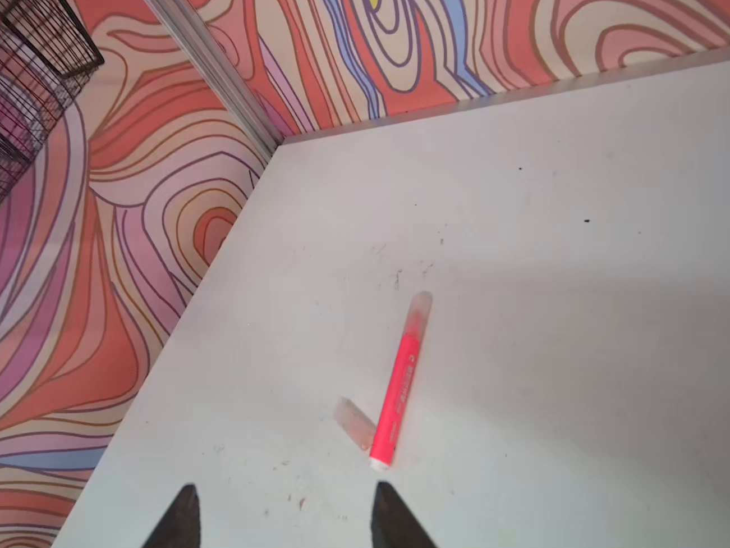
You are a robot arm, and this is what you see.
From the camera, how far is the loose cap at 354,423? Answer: 30.1 cm
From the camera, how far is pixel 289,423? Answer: 33.5 cm
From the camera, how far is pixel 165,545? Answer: 6.4 cm
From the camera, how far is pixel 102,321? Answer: 46.3 cm
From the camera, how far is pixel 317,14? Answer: 47.0 cm
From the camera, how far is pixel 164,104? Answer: 51.2 cm
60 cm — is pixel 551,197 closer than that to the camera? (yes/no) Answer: yes
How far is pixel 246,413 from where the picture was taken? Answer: 36.0 cm
